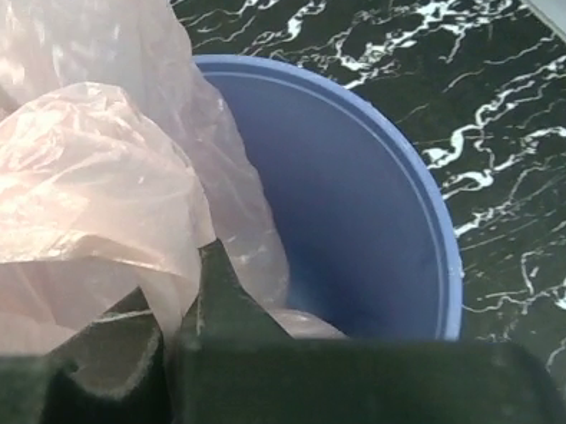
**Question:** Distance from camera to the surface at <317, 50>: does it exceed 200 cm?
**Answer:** No

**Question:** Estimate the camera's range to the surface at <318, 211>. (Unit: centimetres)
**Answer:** Approx. 42.6 cm

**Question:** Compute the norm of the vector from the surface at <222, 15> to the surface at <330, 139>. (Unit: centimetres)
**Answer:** Approx. 40.5 cm

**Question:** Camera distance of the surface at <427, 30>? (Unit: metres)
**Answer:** Approx. 0.694 m

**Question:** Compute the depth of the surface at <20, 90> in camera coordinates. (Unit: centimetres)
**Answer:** Approx. 15.4 cm

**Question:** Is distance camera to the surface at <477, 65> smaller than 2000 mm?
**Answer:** Yes

